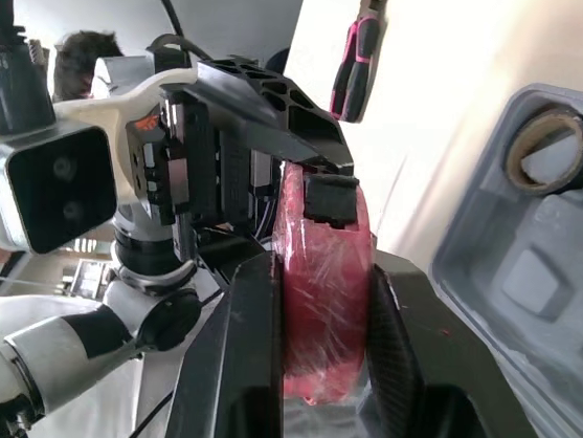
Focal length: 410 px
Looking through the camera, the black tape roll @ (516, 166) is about 214mm away.
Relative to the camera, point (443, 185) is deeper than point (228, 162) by 118mm.
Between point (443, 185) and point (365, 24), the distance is 199mm.
